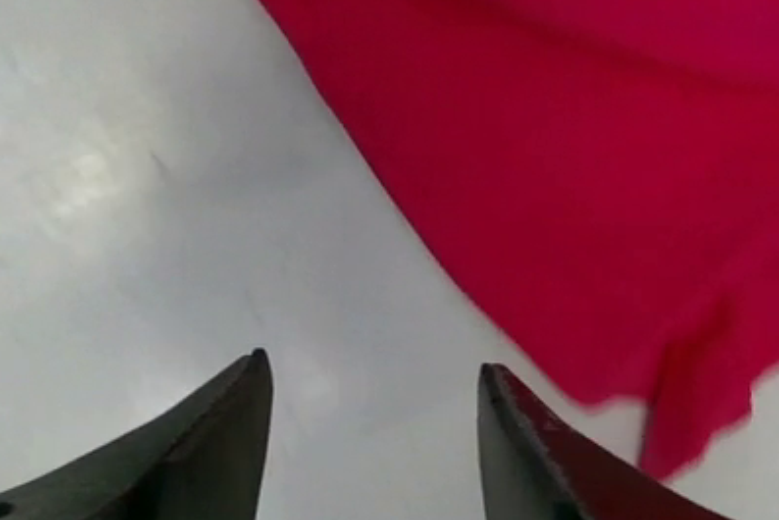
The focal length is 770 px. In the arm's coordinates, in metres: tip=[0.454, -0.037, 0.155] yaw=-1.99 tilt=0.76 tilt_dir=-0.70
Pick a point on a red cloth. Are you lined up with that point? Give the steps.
Red cloth: at (683, 73)
Where the gripper would land if it went straight down: (293, 273)
Offset right in the image ~ 0.156 m
Offset up in the image ~ 0.077 m
Image right, in the arm's axes = (cos(yaw), sin(yaw)) = (cos(-1.99), sin(-1.99)) = (-0.407, -0.913)
Image up, in the arm's axes = (-sin(yaw), cos(yaw)) = (0.913, -0.407)
Move = offset right * image right + offset up * image up = 0.156 * (-0.407, -0.913) + 0.077 * (0.913, -0.407) = (0.007, -0.174) m
Target = tip + move = (0.454, -0.037) + (0.007, -0.174) = (0.461, -0.211) m
Distance to move = sqrt(0.007**2 + (-0.174)**2) = 0.174 m
Lined up (within 0.02 m)? 0.174 >= 0.02, so no
